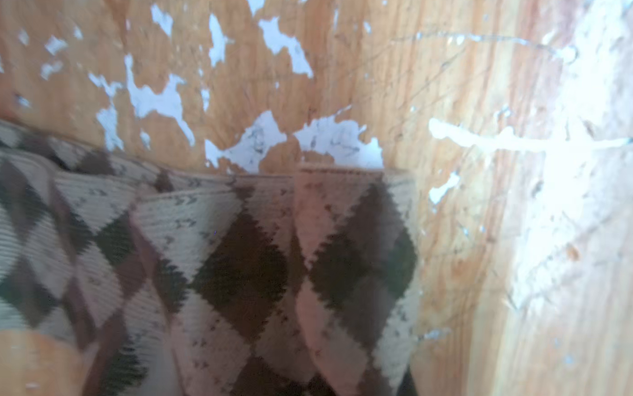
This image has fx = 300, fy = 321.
Does the spot at [280, 17] appear closer to the camera than the spot at [85, 166] in this picture?
yes
How far is the spot at [378, 359] from where the picture was taken?
The depth is 6.6 centimetres.
Could you estimate how far the spot at [37, 148] is from the camera?
13.9 centimetres, roughly.
